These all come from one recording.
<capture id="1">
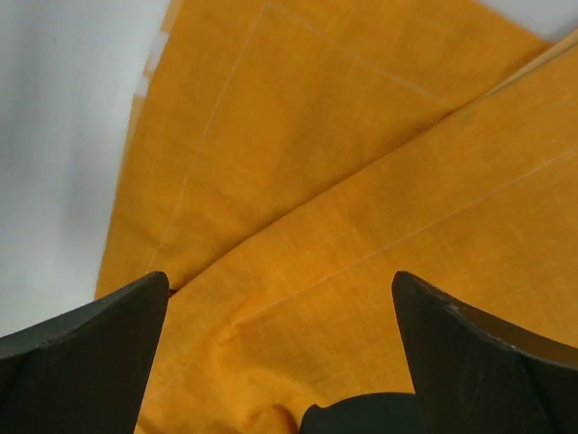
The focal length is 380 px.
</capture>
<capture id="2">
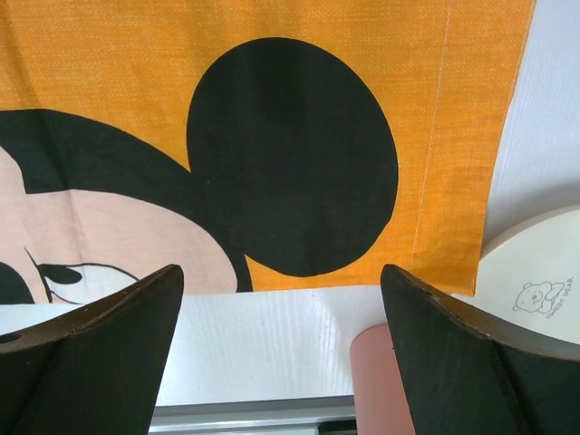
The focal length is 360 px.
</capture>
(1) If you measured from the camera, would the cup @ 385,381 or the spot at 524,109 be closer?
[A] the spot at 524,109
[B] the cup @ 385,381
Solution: A
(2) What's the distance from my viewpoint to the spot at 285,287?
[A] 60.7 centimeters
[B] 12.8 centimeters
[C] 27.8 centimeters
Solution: C
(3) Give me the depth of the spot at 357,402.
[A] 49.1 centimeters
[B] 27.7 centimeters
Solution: B
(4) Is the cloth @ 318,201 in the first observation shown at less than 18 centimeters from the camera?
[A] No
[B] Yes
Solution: A
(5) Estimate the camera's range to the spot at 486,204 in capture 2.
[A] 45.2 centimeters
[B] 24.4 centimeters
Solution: B
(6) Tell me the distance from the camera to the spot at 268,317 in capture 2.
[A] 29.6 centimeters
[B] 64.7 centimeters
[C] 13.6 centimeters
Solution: A
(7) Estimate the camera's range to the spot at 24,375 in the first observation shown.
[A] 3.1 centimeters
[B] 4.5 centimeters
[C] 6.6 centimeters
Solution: C
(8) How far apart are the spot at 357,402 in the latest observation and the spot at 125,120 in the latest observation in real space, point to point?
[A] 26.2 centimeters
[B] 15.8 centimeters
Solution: A
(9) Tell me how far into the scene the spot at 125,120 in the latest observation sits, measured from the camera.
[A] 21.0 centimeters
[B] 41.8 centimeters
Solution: A
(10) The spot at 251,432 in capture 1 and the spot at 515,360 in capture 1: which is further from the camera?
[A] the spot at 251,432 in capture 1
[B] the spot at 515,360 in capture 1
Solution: A
